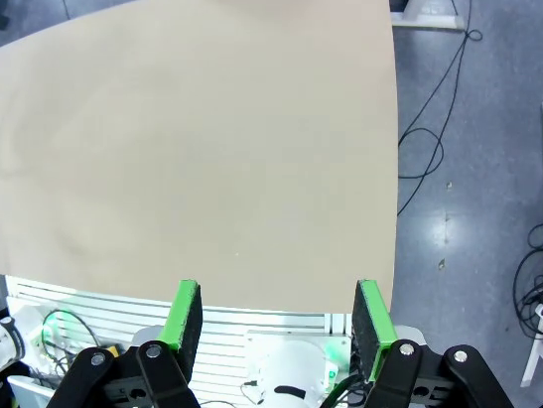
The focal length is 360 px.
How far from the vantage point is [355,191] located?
1.896 feet

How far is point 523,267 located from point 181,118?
5.142ft

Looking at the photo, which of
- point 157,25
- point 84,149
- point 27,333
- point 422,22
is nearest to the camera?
point 157,25

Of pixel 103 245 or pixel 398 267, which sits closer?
pixel 103 245

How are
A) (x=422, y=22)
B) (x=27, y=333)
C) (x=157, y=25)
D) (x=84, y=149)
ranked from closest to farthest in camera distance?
(x=157, y=25), (x=84, y=149), (x=27, y=333), (x=422, y=22)

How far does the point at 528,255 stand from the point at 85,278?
1.698 metres

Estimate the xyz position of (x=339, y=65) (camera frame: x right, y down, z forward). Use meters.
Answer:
(0.113, -0.228, 0.556)

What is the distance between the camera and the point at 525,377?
1366mm

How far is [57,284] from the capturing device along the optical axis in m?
0.714

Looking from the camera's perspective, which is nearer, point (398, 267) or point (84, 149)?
point (84, 149)

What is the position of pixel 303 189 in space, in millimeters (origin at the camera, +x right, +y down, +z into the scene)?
(52, -24, 593)

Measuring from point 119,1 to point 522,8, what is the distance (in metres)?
1.973

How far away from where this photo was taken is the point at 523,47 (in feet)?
4.007

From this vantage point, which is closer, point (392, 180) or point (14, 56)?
point (392, 180)

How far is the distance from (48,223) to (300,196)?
0.560 metres

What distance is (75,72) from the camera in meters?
0.643

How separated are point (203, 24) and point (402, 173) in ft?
3.524

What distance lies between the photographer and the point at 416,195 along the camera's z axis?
141.1 centimetres

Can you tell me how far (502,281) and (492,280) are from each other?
5.5 centimetres

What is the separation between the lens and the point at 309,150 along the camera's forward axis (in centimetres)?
58.3

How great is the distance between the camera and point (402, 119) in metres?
1.384

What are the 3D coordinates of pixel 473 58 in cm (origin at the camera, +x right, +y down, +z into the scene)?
(86.1, -62.1, 128.2)

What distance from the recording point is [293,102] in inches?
22.74
